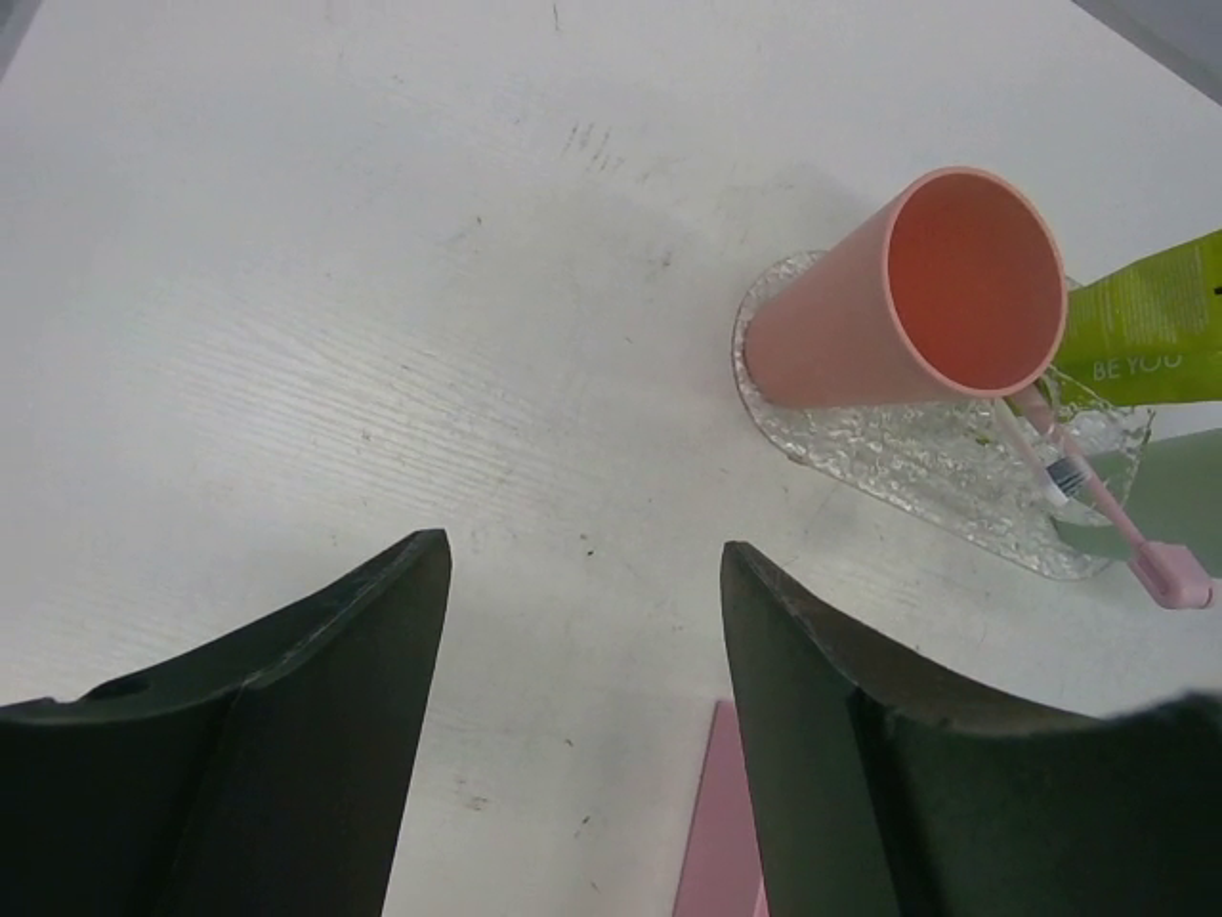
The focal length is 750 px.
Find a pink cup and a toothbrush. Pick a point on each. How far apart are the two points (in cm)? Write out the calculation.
Pink cup: at (936, 304), depth ≈ 34.4 cm
Toothbrush: at (1169, 572), depth ≈ 30.1 cm
Difference in the image plane ≈ 14.0 cm
Depth difference = 34.4 − 30.1 = 4.3 cm
Total distance = √(difference in the image plane² + depth difference²) = √(14.0² + 4.3²) = 14.6 cm
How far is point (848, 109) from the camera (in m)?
0.42
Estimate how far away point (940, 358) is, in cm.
34.1
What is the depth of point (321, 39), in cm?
33.9
